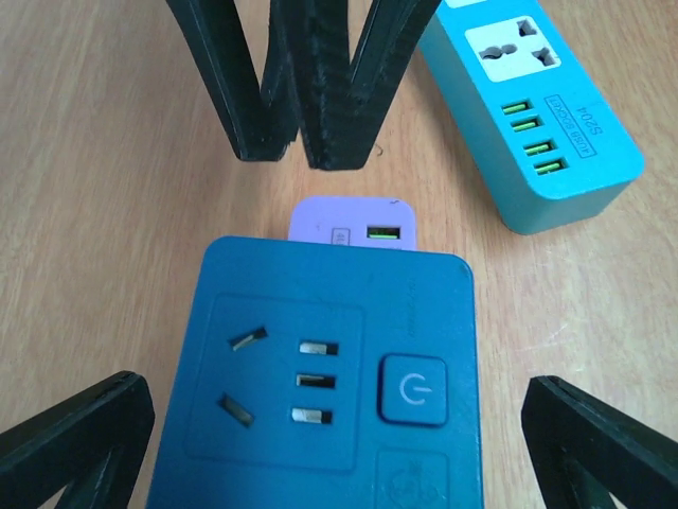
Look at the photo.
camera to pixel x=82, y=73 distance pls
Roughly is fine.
approx. 0.24 metres
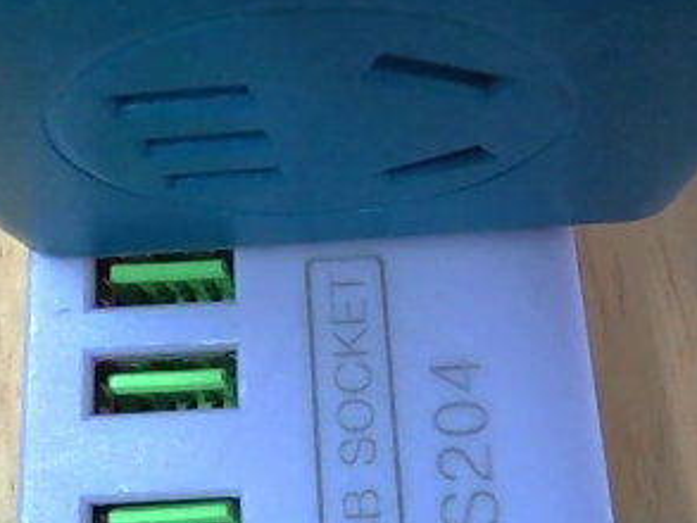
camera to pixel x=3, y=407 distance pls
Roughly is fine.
approx. 0.11 metres
